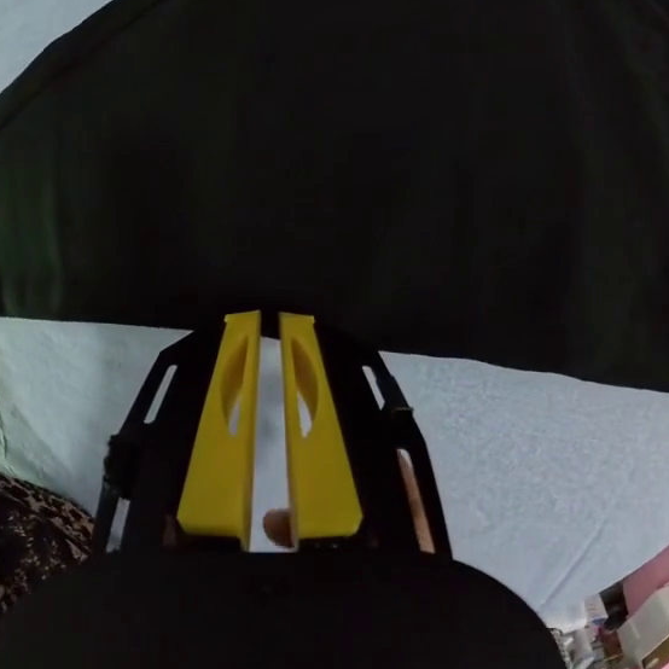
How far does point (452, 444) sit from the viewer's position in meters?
0.299

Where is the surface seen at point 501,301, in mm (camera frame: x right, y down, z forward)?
(128, -25, 243)

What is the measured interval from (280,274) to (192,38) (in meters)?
0.224

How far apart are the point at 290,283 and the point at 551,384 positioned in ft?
0.812

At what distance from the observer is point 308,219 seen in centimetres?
24.3

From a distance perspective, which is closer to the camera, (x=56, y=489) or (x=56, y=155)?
(x=56, y=155)

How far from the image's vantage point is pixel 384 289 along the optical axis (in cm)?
25.3

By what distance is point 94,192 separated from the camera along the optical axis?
252 mm

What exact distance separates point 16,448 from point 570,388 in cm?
77.5

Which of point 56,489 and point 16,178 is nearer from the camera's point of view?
point 16,178

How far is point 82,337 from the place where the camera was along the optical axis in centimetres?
30.8

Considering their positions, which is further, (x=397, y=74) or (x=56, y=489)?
(x=56, y=489)

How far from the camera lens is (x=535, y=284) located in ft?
0.772

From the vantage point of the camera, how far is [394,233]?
0.785 feet

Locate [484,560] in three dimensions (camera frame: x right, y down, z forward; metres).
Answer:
(0.192, 0.267, 0.337)

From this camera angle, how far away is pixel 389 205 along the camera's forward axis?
23.4cm

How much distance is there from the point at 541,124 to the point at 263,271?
24.4cm

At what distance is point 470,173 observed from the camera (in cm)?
21.9

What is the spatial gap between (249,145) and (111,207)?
148 millimetres

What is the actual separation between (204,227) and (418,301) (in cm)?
18.0

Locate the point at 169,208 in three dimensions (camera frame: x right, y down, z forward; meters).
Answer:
(-0.138, -0.110, 0.252)
